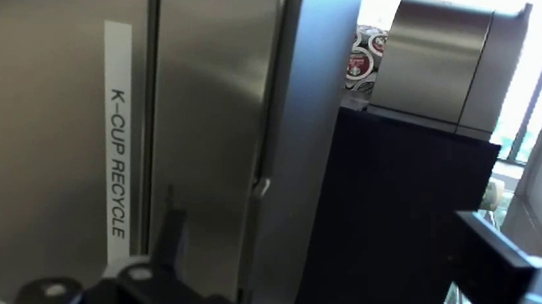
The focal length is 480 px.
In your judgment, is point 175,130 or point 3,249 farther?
point 3,249

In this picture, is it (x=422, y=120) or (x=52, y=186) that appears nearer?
(x=52, y=186)

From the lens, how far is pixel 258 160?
0.568ft

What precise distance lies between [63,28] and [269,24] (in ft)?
0.28

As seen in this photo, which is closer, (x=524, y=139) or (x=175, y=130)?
(x=175, y=130)

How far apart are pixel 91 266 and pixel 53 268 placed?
2.7 cm

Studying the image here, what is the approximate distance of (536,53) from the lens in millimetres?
3437

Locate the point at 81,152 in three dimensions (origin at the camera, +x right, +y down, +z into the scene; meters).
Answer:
(-0.081, 0.000, 0.198)

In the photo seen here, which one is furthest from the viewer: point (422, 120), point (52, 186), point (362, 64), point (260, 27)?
point (362, 64)

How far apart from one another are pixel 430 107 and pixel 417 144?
0.262 feet

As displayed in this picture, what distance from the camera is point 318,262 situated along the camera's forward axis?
0.52 m

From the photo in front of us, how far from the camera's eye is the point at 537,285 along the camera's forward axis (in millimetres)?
116

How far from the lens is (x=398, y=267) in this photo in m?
0.48

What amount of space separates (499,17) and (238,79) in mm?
431

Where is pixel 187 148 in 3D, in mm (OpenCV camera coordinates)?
(-32, -1, 180)

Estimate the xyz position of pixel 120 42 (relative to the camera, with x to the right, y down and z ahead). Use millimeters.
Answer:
(-55, -40, 174)

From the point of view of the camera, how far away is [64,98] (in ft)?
0.63

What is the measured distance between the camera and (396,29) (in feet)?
1.72

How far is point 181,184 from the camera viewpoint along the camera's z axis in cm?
18.6

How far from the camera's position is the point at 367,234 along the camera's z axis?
488 millimetres

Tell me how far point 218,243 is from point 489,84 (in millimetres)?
397

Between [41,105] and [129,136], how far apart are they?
4.5 cm

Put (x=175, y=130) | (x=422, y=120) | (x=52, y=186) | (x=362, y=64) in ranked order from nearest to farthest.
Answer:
(x=175, y=130) → (x=52, y=186) → (x=422, y=120) → (x=362, y=64)
